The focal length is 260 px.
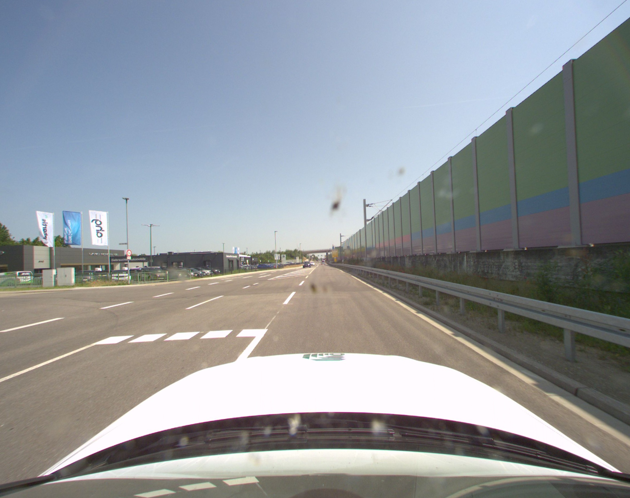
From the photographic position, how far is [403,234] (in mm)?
20195

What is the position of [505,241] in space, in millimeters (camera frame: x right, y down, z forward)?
(6695, -260, 8895)

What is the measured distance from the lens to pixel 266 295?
10.8 m

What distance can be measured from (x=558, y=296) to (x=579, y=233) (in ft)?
6.22

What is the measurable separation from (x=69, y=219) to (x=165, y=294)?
23630mm

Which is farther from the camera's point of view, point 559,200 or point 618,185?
point 559,200

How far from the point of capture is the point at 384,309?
7228 millimetres

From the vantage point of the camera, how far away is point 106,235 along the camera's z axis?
28.7 m

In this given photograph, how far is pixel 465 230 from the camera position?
37.5ft

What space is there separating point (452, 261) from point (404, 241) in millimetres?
8042

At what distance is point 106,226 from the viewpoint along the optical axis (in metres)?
28.7

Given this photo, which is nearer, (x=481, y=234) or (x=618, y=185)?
(x=618, y=185)

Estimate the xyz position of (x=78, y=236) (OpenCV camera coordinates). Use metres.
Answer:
(-25.51, -1.31, 28.59)

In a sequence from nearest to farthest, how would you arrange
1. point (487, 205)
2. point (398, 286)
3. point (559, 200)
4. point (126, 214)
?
point (559, 200), point (487, 205), point (398, 286), point (126, 214)

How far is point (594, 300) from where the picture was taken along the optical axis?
5.22 meters

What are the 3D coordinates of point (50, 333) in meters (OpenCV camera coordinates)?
(-6.47, 2.04, 6.43)

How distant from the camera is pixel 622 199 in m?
5.39

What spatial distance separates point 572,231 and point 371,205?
31.1 metres

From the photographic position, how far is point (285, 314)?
270 inches

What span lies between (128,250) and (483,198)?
2632 centimetres

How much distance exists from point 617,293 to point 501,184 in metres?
5.29

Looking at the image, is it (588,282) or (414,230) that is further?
(414,230)

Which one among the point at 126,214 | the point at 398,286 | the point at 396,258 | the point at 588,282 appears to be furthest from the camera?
the point at 126,214
